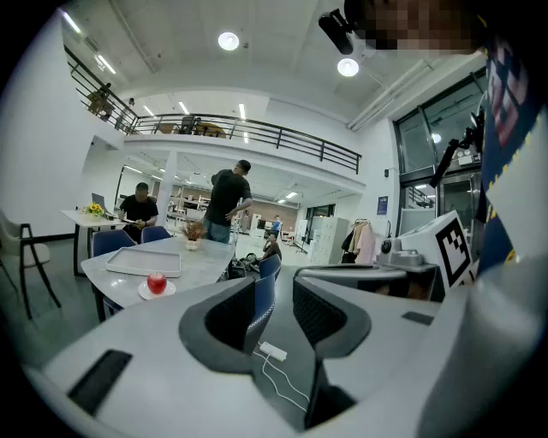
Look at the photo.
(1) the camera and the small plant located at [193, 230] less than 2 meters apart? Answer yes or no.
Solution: yes
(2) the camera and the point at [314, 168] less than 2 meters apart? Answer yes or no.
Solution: no
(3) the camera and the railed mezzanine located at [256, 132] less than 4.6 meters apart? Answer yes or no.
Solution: yes
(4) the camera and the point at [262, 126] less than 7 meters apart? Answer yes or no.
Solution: yes
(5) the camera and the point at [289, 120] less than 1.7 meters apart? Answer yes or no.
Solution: no
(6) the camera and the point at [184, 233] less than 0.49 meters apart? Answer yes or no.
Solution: no
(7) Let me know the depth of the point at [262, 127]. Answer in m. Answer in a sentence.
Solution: It's roughly 3.23 meters from the lens.
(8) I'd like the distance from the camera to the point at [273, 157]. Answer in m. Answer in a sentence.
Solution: It's about 3.06 meters away.
